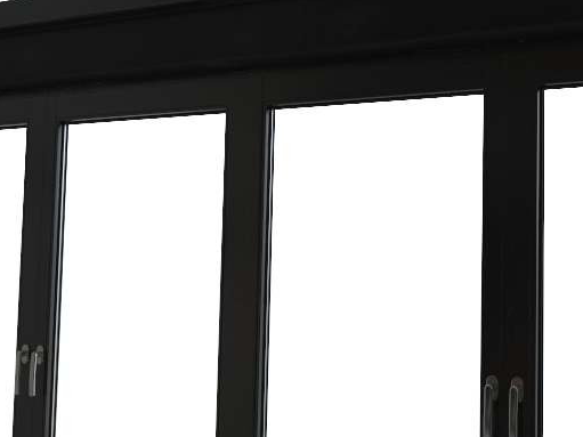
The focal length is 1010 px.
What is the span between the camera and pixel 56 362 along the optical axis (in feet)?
13.7

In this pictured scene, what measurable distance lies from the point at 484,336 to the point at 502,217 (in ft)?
1.26

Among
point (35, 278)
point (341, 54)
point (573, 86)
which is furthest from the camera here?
point (35, 278)

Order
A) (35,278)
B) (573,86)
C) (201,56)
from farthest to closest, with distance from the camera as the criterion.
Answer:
(35,278)
(201,56)
(573,86)

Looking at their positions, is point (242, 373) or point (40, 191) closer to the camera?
point (242, 373)

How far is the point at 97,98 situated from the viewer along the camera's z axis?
4.10 meters

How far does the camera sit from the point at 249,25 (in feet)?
12.1

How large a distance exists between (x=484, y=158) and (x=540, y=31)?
1.43 feet

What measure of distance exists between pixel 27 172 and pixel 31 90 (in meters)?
0.35

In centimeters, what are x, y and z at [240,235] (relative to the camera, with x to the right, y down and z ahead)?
(-19, 6, 371)

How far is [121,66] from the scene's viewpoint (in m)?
3.99

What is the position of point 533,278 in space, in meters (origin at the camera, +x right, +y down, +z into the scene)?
(0.76, 0.19, 3.15)

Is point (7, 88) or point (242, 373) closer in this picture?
point (242, 373)

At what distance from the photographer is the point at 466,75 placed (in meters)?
3.31

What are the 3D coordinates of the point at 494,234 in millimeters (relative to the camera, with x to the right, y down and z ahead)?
(651, 51, 3226)

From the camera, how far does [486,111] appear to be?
327 cm

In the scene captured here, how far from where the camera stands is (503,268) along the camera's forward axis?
10.5 feet

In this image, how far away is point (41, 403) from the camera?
13.6ft

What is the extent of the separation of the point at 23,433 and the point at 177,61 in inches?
65.0

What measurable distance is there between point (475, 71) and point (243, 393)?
4.60 feet

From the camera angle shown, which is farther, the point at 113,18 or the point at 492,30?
the point at 113,18

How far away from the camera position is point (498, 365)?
3.19 m

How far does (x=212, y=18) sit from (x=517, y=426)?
184 centimetres
